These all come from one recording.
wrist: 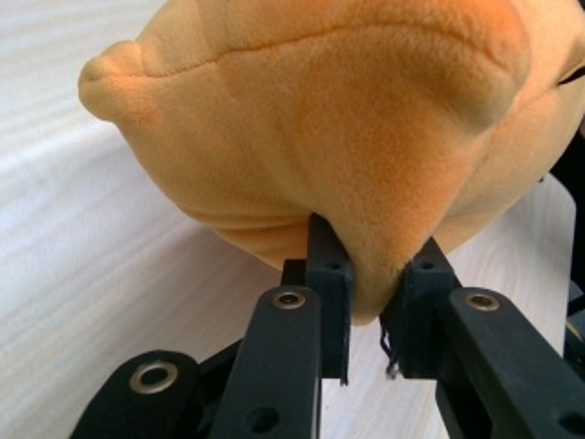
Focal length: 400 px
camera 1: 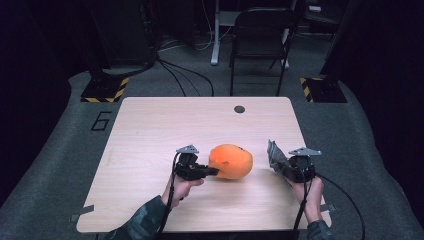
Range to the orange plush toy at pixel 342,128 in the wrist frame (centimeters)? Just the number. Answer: 7.7
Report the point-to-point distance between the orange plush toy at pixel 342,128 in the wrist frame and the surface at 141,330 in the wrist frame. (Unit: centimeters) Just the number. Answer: 12.1
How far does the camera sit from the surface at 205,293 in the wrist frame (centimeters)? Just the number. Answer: 17.5
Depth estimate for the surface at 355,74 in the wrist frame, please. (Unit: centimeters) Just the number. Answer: 7.2
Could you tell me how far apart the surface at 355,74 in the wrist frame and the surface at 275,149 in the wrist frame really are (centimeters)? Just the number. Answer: 2.9
